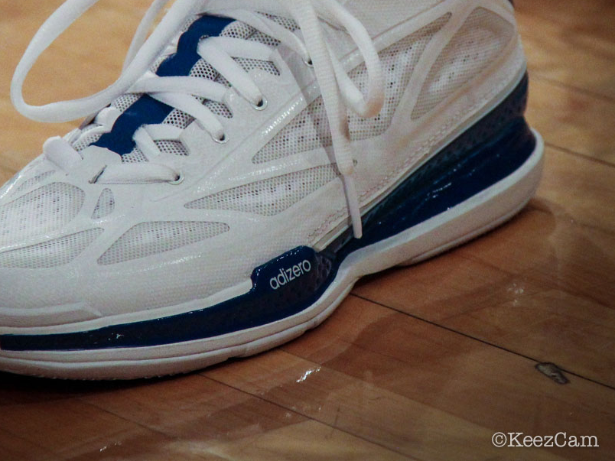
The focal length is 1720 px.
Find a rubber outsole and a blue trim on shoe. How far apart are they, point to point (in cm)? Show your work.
Rubber outsole: pixel (180, 358), depth: about 68.8 cm
Blue trim on shoe: pixel (320, 267), depth: about 71.7 cm
Gap in the image plane: about 6.6 cm
Depth gap = 71.7 - 68.8 = 2.9 cm
Total distance = sqrt(gap in the image plane^2 + depth gap^2) = sqrt(6.6^2 + 2.9^2) = 7.2 cm
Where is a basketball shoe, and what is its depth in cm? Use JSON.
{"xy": [254, 116], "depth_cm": 71.2}
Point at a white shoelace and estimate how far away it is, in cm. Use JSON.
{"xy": [219, 48], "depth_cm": 72.3}
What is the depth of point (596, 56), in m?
0.949
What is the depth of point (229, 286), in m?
0.696
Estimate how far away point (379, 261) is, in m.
0.742
